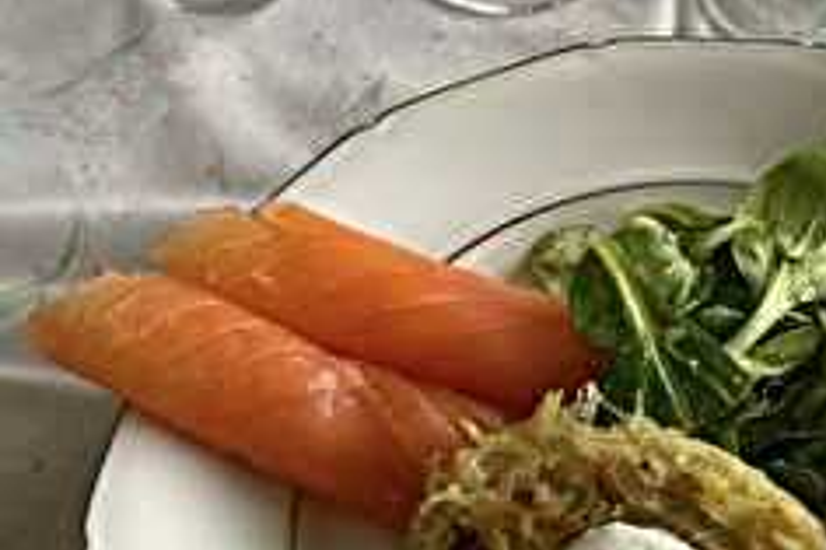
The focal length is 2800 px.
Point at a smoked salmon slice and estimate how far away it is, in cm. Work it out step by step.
Location: (260, 390)
Edge pixels: (40, 310), (442, 460)
Span in pixels = √((442 − 40)² + (460 − 310)²) = 429 px
Physical span ≈ 10.0 cm
Distance = focal length × physical span ÷ span in pixels = 2800 × 10.0 ÷ 429 = 65.3 cm
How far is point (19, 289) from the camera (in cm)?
72.0
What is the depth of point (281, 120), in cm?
75.6
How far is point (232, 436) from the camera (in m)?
0.641
